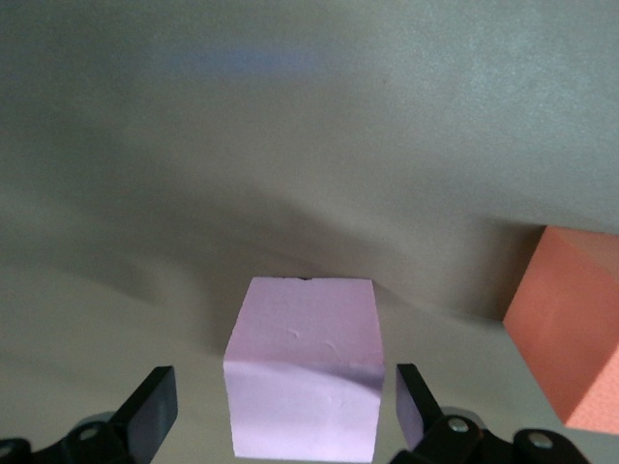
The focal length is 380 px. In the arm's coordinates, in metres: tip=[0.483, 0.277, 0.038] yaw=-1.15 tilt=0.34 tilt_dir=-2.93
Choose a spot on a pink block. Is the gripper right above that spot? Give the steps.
Pink block: pixel (304, 366)
Where the gripper would land: (287, 369)
Error right in the image ~ 0.009 m
Error up in the image ~ 0.022 m
Image right, in the arm's axes = (cos(yaw), sin(yaw)) = (cos(-1.15), sin(-1.15)) = (0.408, -0.913)
Image up, in the arm's axes = (-sin(yaw), cos(yaw)) = (0.913, 0.408)
Move = error right * image right + error up * image up = 0.009 * (0.408, -0.913) + 0.022 * (0.913, 0.408) = (0.024, 0.001) m
Goal = tip + move = (0.483, 0.277) + (0.024, 0.001) = (0.507, 0.278) m
Length of the move = sqrt(0.024**2 + 0.001**2) = 0.024 m
Lined up (within 0.02 m)? 0.024 >= 0.02, so no
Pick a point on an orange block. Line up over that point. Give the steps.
Orange block: pixel (562, 319)
Where the gripper would land: (287, 369)
Error right in the image ~ 0.113 m
Error up in the image ~ 0.025 m
Image right, in the arm's axes = (cos(yaw), sin(yaw)) = (cos(-1.15), sin(-1.15)) = (0.408, -0.913)
Image up, in the arm's axes = (-sin(yaw), cos(yaw)) = (0.913, 0.408)
Move = error right * image right + error up * image up = 0.113 * (0.408, -0.913) + 0.025 * (0.913, 0.408) = (0.069, -0.093) m
Goal = tip + move = (0.483, 0.277) + (0.069, -0.093) = (0.552, 0.184) m
Length of the move = sqrt(0.069**2 + (-0.093)**2) = 0.116 m
Already lined up (within 0.02 m)? 0.116 >= 0.02, so no
